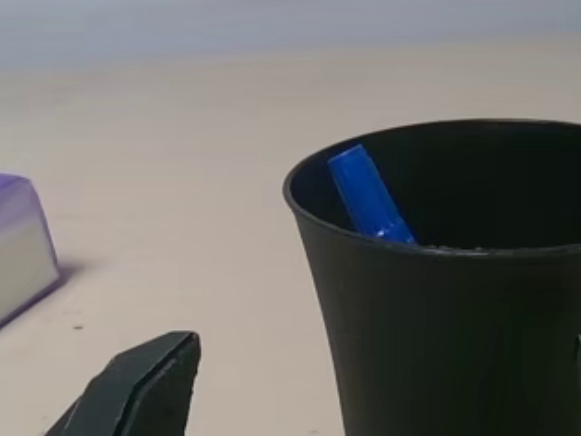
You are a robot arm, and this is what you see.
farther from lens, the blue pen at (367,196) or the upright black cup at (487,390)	blue pen
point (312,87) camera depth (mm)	823
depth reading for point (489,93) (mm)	733
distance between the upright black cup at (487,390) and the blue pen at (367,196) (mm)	56
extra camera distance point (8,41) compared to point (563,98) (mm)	852
